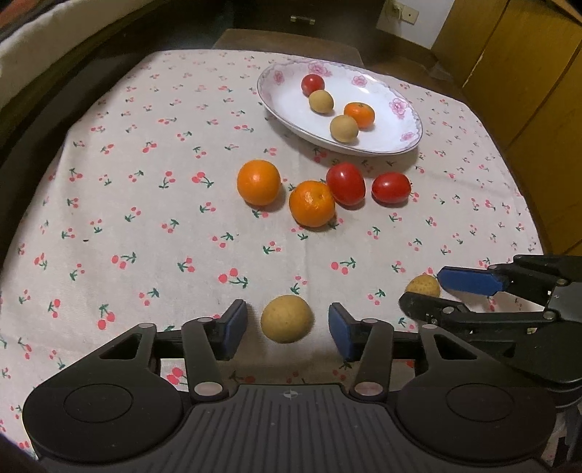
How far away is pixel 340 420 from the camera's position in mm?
51

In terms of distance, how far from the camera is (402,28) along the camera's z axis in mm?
1005

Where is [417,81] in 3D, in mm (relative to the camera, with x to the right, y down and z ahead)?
(610, -787, 1021)

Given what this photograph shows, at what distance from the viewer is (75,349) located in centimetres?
12.9

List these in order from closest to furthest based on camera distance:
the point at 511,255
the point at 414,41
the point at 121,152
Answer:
the point at 121,152 → the point at 511,255 → the point at 414,41

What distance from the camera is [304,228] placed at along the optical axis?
21.0 centimetres

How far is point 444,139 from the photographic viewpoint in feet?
1.039

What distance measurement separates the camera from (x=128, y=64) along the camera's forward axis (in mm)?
284

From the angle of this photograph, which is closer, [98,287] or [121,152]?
[98,287]

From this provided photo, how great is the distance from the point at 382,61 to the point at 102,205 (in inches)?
53.69

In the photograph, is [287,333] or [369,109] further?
[369,109]

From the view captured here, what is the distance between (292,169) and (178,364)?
0.181 metres

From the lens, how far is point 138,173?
204 mm

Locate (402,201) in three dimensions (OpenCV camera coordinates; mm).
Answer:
(101, -41, 229)

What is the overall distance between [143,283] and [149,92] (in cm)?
24.4

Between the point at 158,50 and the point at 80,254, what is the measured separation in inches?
16.61

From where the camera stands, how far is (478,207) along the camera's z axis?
0.263 metres

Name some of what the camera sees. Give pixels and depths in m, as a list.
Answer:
- cherry-print tablecloth (146, 204): 0.193 m
- tan round fruit (287, 317): 0.150 m
- white flowered plate (287, 98): 0.275 m
